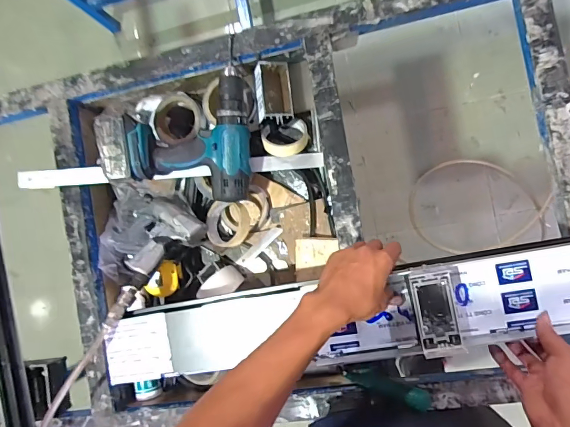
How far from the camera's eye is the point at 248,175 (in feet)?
2.280

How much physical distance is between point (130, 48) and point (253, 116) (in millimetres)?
1264

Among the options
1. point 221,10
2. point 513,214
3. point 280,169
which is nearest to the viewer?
point 280,169

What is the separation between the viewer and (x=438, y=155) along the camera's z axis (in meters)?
1.350

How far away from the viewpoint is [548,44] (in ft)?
1.848

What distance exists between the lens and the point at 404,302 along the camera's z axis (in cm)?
55.5

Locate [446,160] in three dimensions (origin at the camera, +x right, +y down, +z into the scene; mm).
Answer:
(561, -183, 1344)

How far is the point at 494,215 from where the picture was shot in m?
1.286

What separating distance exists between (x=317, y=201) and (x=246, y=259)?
0.563 feet

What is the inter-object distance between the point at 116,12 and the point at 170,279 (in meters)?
1.491

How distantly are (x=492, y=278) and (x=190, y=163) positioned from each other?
509mm

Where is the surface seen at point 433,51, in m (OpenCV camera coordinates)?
(0.516, -0.561, 1.344)

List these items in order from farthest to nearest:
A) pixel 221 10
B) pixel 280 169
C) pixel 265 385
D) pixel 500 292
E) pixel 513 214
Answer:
1. pixel 221 10
2. pixel 513 214
3. pixel 280 169
4. pixel 500 292
5. pixel 265 385

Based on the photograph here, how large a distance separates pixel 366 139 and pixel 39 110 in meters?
0.977

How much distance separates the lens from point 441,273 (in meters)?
0.512

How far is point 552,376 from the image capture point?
1.386 feet

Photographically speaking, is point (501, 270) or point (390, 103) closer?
point (501, 270)

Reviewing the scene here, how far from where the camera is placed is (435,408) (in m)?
0.590

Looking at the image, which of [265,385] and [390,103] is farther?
[390,103]

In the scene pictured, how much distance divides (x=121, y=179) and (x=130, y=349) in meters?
0.282

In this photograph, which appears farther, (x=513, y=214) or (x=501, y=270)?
(x=513, y=214)

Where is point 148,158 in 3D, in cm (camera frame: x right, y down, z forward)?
(-22.9, -9.2, 68.0)

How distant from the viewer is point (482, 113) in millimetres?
1297
